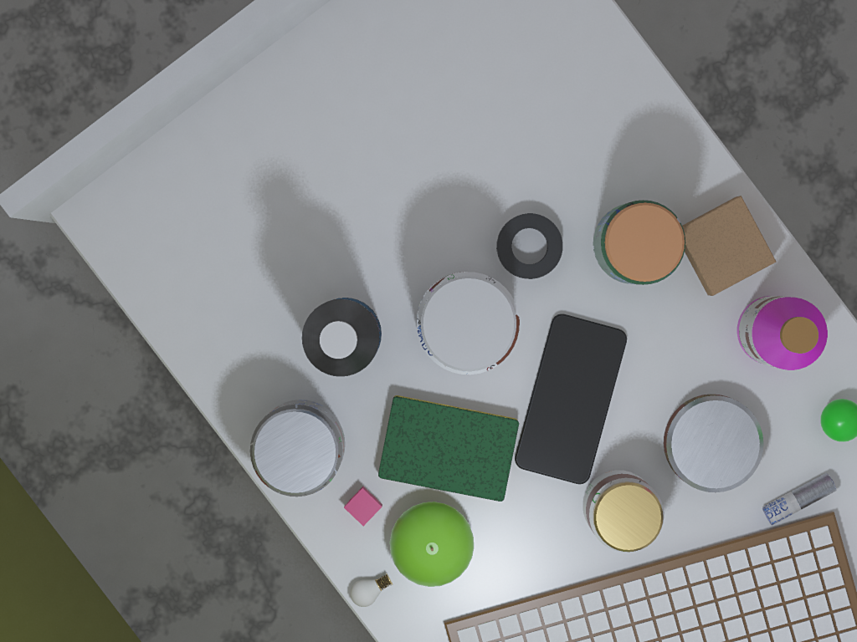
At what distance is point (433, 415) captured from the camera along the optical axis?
217.1 cm

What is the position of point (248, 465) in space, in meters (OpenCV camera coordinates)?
(-0.159, 0.128, 2.198)

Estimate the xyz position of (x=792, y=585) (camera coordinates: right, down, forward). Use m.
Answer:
(0.320, 0.233, 2.185)

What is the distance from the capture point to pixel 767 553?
218.4 cm

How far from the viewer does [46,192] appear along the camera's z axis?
6.717 feet

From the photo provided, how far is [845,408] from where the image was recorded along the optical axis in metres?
2.165

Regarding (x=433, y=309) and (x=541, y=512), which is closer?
(x=433, y=309)

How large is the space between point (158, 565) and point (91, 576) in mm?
80

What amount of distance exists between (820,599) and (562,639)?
0.230m

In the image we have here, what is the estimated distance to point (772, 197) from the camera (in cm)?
291.1

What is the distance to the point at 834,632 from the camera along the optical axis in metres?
2.189

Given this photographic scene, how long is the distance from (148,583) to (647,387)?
3.029ft

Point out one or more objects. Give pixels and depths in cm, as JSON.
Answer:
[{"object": "battery", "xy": [799, 498], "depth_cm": 218.2}]

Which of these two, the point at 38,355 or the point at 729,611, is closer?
the point at 729,611

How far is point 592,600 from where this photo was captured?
218.4 centimetres

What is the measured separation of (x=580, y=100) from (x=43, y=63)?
92.7 centimetres

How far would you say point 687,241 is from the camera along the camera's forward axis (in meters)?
2.155

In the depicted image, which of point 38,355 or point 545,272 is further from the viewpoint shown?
point 38,355
